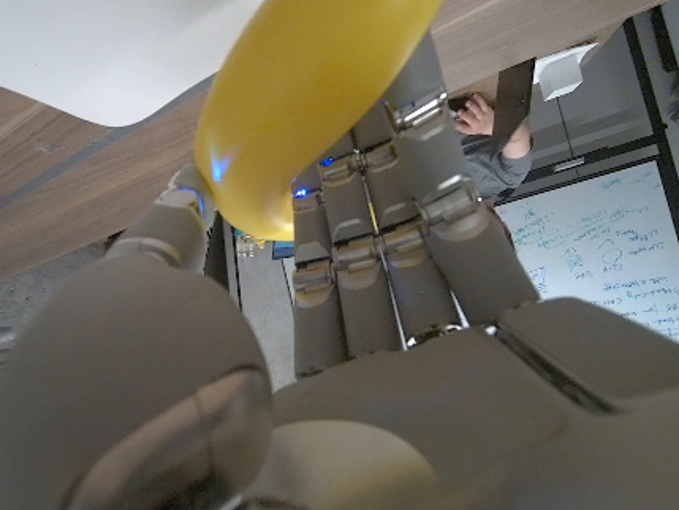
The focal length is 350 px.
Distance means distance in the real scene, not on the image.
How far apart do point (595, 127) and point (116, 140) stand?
223.0 centimetres

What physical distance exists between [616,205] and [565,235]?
0.223 metres

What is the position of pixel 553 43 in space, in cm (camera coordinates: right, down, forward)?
(24.9, -23.1, 46.6)

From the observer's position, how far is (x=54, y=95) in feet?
0.717

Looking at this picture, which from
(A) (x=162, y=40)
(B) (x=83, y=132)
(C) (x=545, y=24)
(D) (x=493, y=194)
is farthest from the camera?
(D) (x=493, y=194)

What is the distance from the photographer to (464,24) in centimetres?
35.8

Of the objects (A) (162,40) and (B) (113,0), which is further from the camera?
(A) (162,40)

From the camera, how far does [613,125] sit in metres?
1.927

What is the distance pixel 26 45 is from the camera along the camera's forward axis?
0.593ft

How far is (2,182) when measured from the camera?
0.335 meters

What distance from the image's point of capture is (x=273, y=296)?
220.9 cm

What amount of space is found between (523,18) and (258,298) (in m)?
1.837

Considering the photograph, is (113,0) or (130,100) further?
(130,100)

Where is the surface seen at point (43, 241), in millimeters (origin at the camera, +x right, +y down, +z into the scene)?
(-525, -22, 552)

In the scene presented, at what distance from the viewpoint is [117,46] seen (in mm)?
207

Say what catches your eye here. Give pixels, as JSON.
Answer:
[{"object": "banana", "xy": [312, 81]}]

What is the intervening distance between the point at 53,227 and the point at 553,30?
2.365ft

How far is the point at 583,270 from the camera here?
6.054ft
